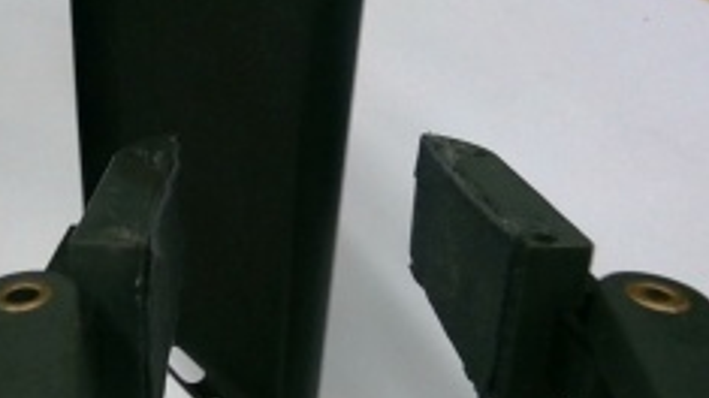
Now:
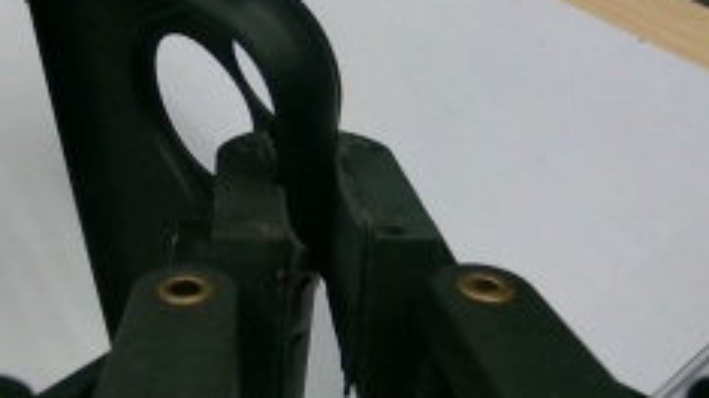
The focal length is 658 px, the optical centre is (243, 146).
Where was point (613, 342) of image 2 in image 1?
out of view
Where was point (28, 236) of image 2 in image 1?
[57, 163]
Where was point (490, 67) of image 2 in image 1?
[590, 38]
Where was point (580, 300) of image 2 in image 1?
out of view
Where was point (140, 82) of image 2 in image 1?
moved
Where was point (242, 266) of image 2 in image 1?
on the gripper
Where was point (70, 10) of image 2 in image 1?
moved
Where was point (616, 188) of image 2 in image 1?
out of view
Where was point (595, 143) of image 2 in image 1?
out of view
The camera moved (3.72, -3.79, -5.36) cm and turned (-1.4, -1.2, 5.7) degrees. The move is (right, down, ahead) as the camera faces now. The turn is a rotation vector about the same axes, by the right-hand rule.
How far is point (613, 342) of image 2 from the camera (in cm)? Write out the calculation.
Match in image 1: out of view, so can't triangulate
Depth: about 26.7 cm
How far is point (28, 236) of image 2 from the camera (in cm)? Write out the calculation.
Match in image 1: (57, 163)
Lens distortion: small
Without the rotation = (57, 163) rotated by (1.4, 1.2, -5.7) degrees = (74, 164)
Shift in y = 164 - 236 = -72 px
Pixels from centre = 164 - 146 = 18 px
Depth = (focal length * move down - pixels from centre * move ahead) / shift = (658 * (-3.79) - 18 * (-5.36)) / (-72) = (-2493.82 - (-96.48)) / (-72) = -2397.34 / (-72) = 33.3 cm
